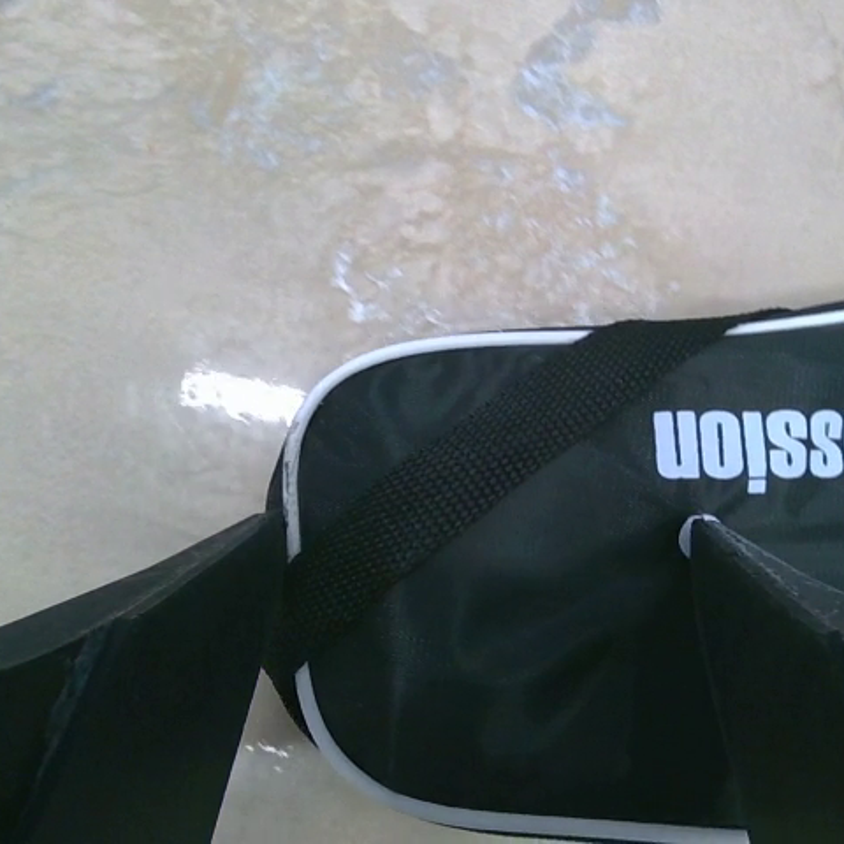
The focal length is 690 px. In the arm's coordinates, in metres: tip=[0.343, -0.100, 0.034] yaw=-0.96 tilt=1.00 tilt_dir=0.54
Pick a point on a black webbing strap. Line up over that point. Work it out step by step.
Black webbing strap: at (454, 479)
Spot straight below the gripper: (483, 540)
Error right in the picture ≈ -0.007 m
Error up in the picture ≈ 0.015 m
Picture right, in the arm's axes = (cos(yaw), sin(yaw)) = (cos(-0.96), sin(-0.96)) = (0.574, -0.819)
Picture up, in the arm's axes = (-sin(yaw), cos(yaw)) = (0.819, 0.574)
Move = error right · picture right + error up · picture up = -0.007 · (0.574, -0.819) + 0.015 · (0.819, 0.574) = (0.008, 0.014) m
New position = tip + move = (0.343, -0.100) + (0.008, 0.014) = (0.351, -0.086) m
Length of the move = √(0.008² + 0.014²) = 0.016 m
Already lined up (within 0.02 m)? 0.016 < 0.02, so yes
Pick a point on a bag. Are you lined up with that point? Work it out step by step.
Bag: at (502, 651)
Spot straight below the gripper: (483, 540)
Error right in the picture ≈ 0.004 m
Error up in the picture ≈ -0.024 m
Picture right, in the arm's axes = (cos(yaw), sin(yaw)) = (cos(-0.96), sin(-0.96)) = (0.574, -0.819)
Picture up, in the arm's axes = (-sin(yaw), cos(yaw)) = (0.819, 0.574)
Move = error right · picture right + error up · picture up = 0.004 · (0.574, -0.819) + (-0.024) · (0.819, 0.574) = (-0.017, -0.017) m
New position = tip + move = (0.343, -0.100) + (-0.017, -0.017) = (0.326, -0.117) m
Length of the move = √((-0.017)² + (-0.017)²) = 0.024 m
Lined up (within 0.02 m)? 0.024 ≥ 0.02, so no
